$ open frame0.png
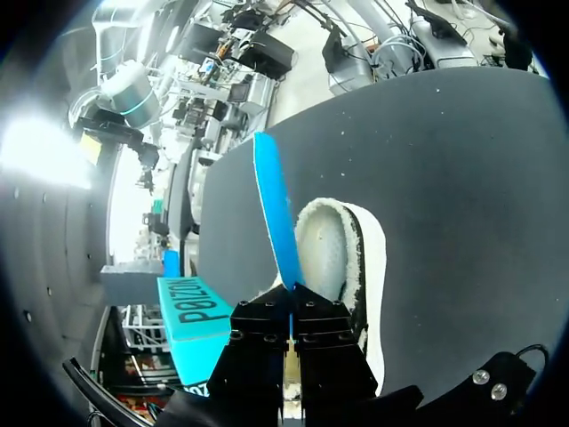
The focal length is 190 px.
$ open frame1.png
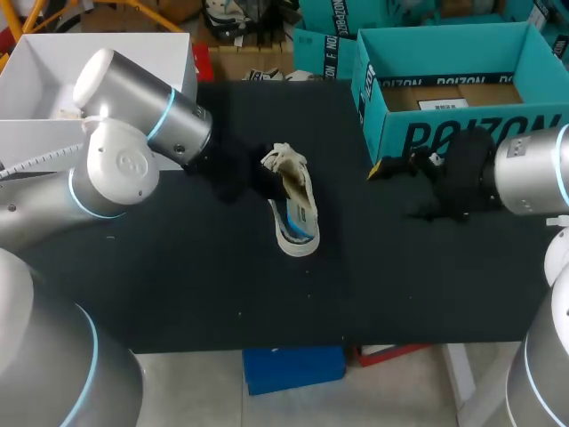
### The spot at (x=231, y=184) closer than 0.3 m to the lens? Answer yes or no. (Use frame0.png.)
no

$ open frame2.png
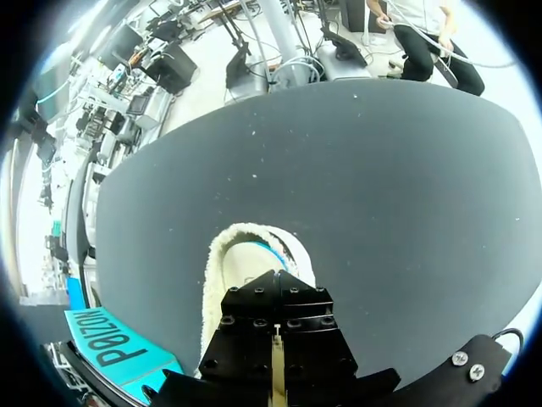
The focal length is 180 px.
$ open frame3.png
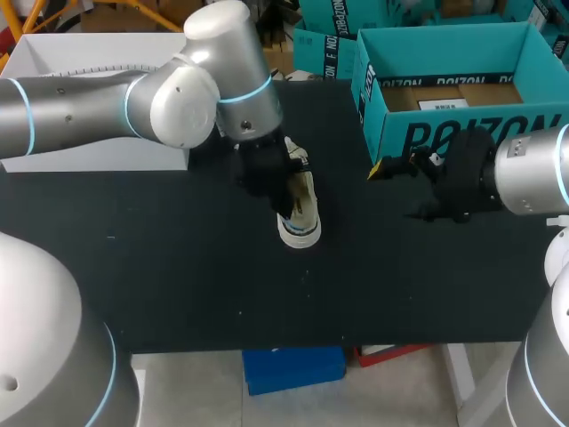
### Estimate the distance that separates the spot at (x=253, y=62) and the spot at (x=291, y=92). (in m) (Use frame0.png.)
0.59 m

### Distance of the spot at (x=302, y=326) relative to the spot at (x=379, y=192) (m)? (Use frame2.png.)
0.13 m

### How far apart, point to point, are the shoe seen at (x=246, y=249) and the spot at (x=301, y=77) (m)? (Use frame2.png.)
1.03 m

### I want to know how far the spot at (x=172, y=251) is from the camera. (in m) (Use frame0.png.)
1.20 m

